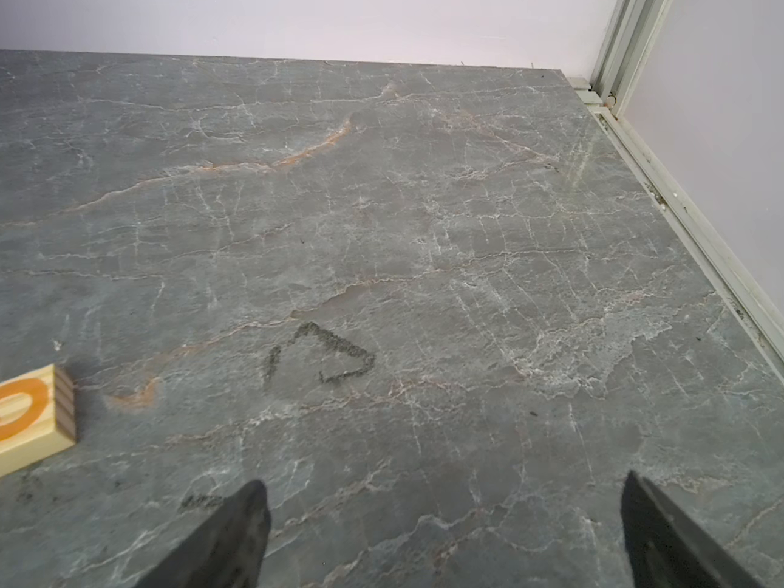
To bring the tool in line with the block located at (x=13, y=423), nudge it left.
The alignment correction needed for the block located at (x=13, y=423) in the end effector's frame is 15.8 cm left and 2.4 cm down.
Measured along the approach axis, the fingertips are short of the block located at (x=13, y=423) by 4.7 cm.
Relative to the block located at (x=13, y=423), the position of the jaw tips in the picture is lower.
